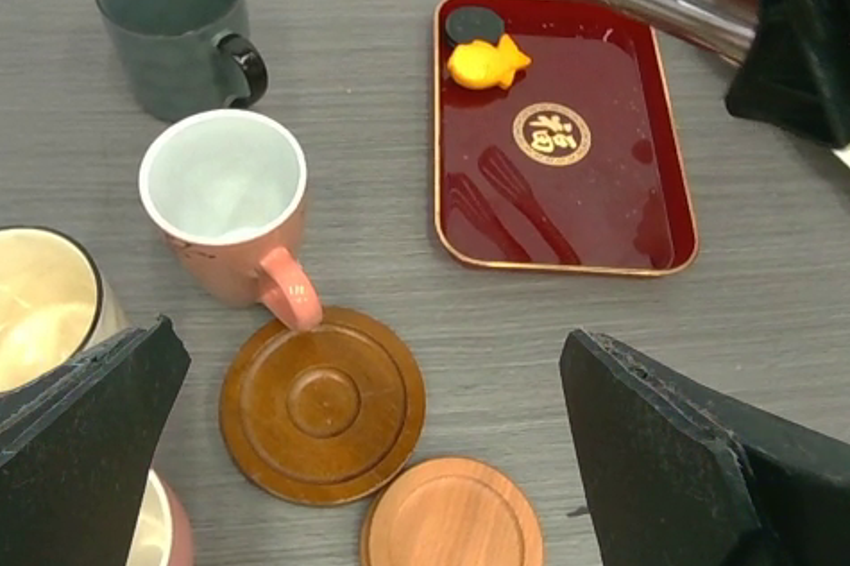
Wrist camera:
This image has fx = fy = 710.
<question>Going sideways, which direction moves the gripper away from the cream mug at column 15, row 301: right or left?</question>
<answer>right</answer>
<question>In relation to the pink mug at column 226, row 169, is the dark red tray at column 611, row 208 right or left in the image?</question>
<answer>right</answer>
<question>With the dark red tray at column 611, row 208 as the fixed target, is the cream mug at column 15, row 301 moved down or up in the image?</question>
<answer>up</answer>
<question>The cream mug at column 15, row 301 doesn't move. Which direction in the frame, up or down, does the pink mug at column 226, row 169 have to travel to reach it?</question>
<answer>down</answer>
